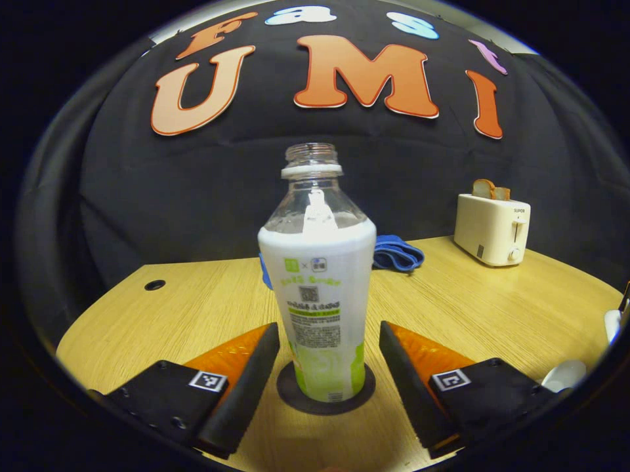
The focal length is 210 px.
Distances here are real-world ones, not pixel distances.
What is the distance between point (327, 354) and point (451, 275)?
1.098ft

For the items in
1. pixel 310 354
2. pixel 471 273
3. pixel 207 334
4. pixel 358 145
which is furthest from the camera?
pixel 358 145

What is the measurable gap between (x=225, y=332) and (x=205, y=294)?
0.127m

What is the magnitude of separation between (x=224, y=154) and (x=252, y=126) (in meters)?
0.087

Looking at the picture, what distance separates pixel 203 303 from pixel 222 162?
313mm

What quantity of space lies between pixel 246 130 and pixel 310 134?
0.133 metres

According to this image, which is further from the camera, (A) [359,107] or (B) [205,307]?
(A) [359,107]

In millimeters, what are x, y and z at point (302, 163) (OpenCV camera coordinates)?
(-6, -36, 88)

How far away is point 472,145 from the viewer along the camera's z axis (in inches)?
16.91

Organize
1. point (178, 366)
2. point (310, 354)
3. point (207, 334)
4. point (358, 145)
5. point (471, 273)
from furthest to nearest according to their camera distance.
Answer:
point (358, 145) > point (471, 273) > point (207, 334) > point (310, 354) > point (178, 366)

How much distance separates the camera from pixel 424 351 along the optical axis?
89mm

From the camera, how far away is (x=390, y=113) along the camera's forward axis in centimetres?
38.6

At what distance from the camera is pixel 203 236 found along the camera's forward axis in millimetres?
452

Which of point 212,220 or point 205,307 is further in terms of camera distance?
point 212,220

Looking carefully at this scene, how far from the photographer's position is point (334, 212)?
0.087 metres

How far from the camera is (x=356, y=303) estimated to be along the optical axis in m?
0.096

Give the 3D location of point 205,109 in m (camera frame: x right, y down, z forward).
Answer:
(-0.242, -0.313, 0.330)

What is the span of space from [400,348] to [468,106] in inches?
26.81

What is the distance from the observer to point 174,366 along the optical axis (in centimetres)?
6.6

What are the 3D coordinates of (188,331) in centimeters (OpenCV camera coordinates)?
(-17.0, 14.2, 21.5)

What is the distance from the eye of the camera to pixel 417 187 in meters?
0.467

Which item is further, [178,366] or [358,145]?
[358,145]

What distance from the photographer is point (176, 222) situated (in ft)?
1.384
